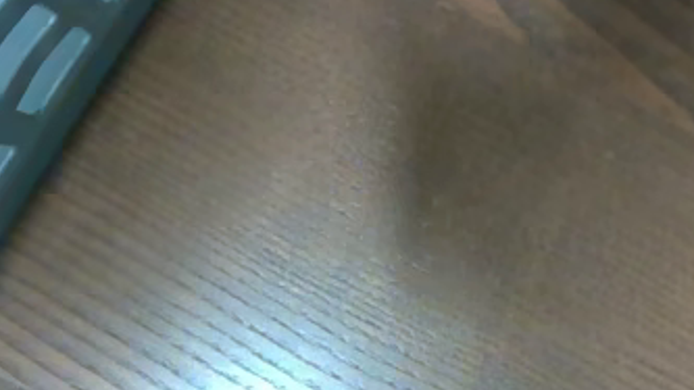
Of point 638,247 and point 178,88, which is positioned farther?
point 178,88

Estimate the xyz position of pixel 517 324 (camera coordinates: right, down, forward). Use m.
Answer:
(0.059, 0.045, 0.227)

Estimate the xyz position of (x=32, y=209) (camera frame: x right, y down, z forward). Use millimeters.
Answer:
(-103, 5, 247)

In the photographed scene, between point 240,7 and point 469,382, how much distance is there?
0.15 m

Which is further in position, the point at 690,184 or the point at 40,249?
the point at 40,249

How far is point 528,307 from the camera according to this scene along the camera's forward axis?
22.7cm

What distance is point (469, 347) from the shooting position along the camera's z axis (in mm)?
228

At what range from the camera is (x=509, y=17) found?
0.23m

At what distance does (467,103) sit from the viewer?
0.23m

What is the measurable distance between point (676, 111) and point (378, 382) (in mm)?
142

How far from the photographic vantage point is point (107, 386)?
24.1 centimetres

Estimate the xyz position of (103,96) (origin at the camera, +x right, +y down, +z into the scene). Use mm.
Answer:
(-80, -33, 247)

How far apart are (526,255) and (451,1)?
0.305 feet

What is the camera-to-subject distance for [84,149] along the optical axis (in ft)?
0.81

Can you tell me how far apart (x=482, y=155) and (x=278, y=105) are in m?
0.07

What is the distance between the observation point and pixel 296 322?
0.772 ft

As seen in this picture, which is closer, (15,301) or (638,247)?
(638,247)

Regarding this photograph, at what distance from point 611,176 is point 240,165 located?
128 mm

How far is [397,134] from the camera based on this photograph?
0.23 meters

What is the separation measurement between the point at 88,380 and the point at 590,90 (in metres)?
0.20

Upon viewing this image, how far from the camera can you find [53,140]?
0.743 feet
